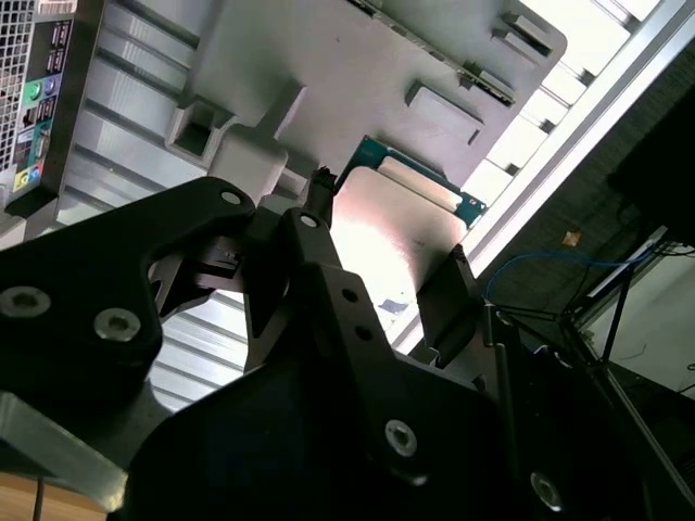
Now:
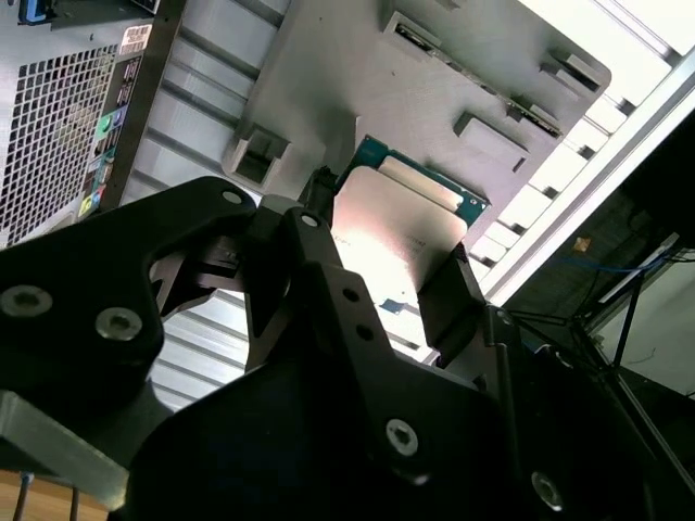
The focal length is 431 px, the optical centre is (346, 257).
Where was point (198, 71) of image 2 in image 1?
[136, 38]
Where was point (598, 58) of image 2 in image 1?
[552, 23]
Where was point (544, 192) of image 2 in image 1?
[506, 169]
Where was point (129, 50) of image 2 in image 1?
[52, 10]
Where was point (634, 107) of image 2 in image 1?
[594, 77]
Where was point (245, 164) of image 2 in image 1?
[187, 137]
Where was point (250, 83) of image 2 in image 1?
[190, 51]
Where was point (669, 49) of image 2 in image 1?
[628, 15]
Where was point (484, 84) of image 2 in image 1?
[431, 49]
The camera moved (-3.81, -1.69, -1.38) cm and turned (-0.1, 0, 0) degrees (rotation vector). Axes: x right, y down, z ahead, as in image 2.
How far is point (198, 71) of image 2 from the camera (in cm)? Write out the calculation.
In image 1: (136, 38)
Lens distortion: small
Corrected for the turn = (136, 38) rotated by (0.1, 0, 0) degrees = (136, 37)
Parallax in x = 136 - 198 = -62 px
Pixels from centre = 136 - 346 = -210 px
Depth = (focal length × move right - pixels from centre × move ahead) / parallax = (431 × (-3.81) - (-210) × (-1.38)) / (-62) = (-1642.11 - 289.8) / (-62) = -1931.91 / (-62) = 31.2 cm
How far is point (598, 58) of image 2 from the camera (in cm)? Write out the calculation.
In image 1: (552, 23)
Lens distortion: small
Corrected for the turn = (552, 23) rotated by (0.1, 0, 0) degrees = (552, 22)
Parallax in x = 552 - 598 = -46 px
Pixels from centre = 552 - 346 = 206 px
Depth = (focal length × move right - pixels from centre × move ahead) / parallax = (431 × (-3.81) - 206 × (-1.38)) / (-46) = (-1642.11 - (-284.28)) / (-46) = -1357.83 / (-46) = 29.5 cm
